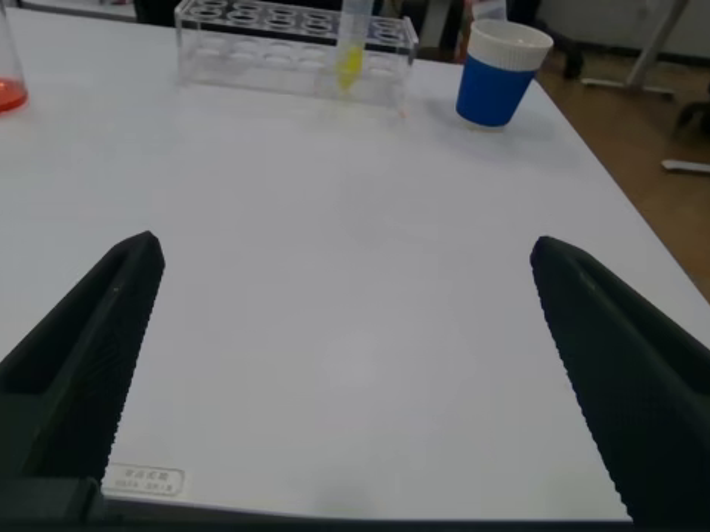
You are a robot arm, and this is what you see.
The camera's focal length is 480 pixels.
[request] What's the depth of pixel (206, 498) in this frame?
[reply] About 0.20 m
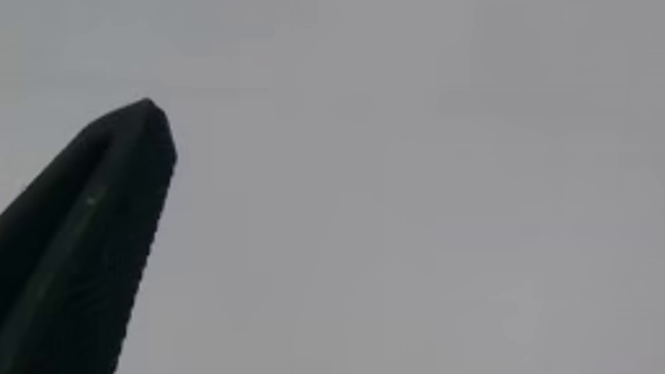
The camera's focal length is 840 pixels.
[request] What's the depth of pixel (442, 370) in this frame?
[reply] About 0.25 m
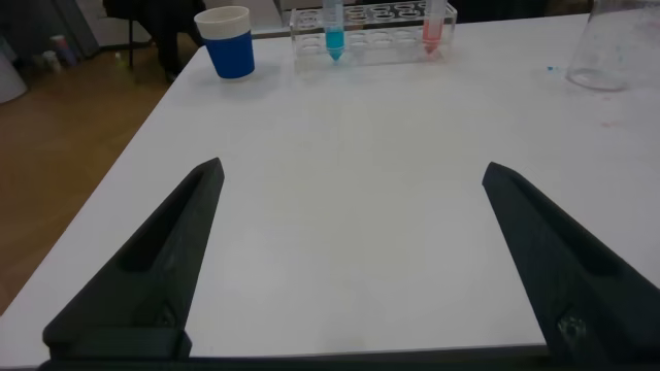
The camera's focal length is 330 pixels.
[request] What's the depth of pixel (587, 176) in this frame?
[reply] About 0.31 m
